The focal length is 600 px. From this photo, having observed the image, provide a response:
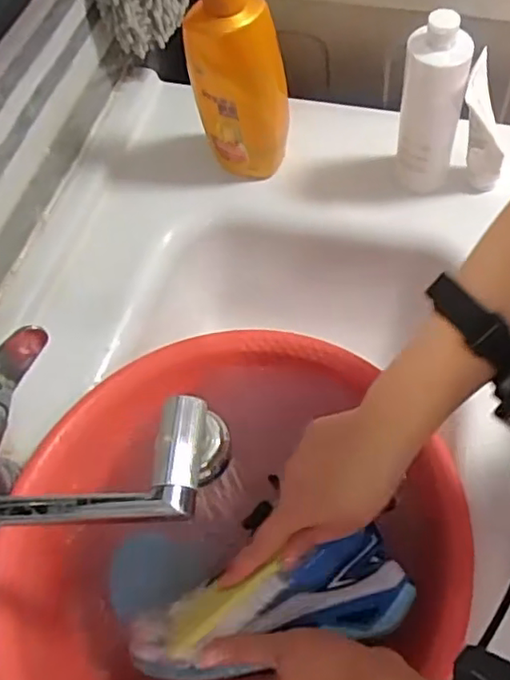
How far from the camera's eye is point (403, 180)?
0.635m

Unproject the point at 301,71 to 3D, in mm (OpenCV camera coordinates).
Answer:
(63, -365, 783)

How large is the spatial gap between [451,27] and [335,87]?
343 mm

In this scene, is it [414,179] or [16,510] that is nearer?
[16,510]

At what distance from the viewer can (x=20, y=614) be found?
19.43 inches

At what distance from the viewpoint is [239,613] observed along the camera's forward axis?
0.448 metres

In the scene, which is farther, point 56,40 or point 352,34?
point 352,34

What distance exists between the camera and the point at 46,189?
2.045ft

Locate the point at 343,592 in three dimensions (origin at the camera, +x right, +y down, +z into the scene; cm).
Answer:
(6.5, 17.7, 44.9)

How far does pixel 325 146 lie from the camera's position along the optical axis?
28.07 inches

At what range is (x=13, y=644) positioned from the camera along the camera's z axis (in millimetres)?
462

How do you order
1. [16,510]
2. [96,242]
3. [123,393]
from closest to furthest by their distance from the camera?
[16,510] < [123,393] < [96,242]

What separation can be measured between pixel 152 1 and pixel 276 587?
0.577 m

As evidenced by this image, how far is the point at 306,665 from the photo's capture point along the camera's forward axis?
418 mm

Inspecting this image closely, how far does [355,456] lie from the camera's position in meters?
0.400

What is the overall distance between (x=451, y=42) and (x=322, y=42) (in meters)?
0.289

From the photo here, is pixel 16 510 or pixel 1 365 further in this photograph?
pixel 1 365

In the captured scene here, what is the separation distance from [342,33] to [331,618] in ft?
2.077

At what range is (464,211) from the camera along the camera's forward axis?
62.5 centimetres

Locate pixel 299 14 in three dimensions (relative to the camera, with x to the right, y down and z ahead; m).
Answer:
(0.053, -0.394, 0.690)

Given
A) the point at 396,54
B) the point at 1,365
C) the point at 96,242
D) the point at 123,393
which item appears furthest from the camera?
the point at 396,54

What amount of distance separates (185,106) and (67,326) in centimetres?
34.5

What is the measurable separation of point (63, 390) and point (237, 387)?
157 mm
